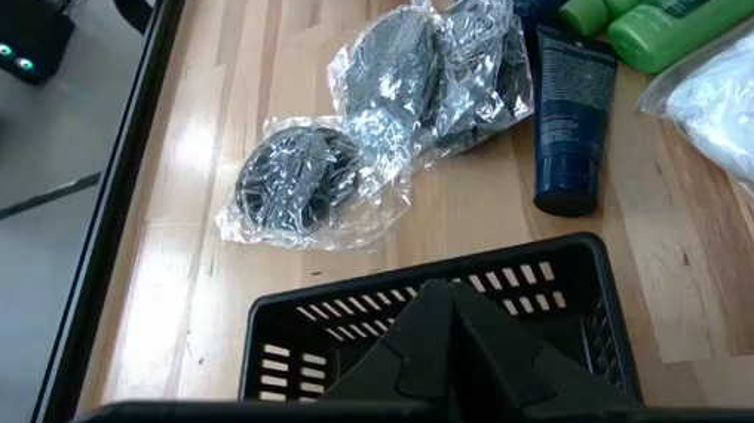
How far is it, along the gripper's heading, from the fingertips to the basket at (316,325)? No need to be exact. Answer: 11 cm
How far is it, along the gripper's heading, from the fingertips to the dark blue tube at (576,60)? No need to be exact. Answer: 16 cm
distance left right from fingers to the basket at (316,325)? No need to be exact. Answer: 5 cm left
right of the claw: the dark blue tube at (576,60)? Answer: Yes
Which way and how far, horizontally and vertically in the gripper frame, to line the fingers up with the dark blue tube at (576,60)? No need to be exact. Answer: 8 cm right, then 5 cm up
